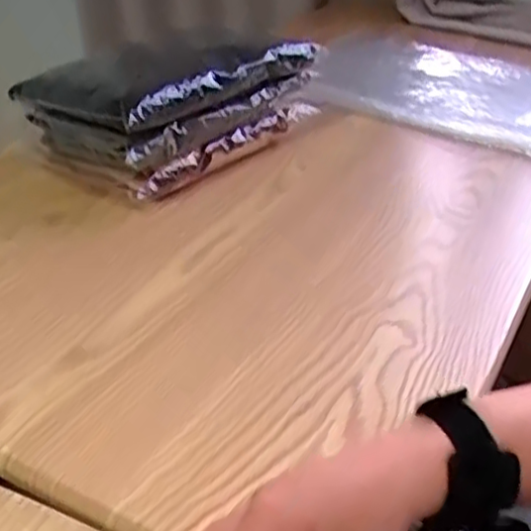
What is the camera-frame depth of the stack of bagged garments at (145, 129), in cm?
74.6
